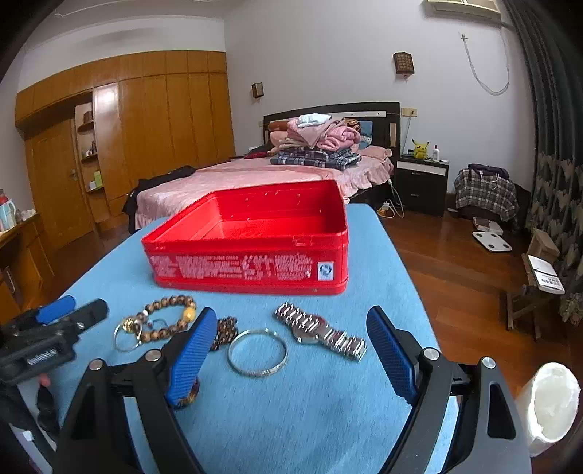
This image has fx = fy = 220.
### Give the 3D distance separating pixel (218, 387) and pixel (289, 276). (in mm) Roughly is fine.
Approx. 121 millimeters.

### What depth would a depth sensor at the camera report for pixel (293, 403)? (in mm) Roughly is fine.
Approx. 124 millimeters.

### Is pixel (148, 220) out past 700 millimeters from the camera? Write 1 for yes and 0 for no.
1

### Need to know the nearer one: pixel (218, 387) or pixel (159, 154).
Pixel (218, 387).

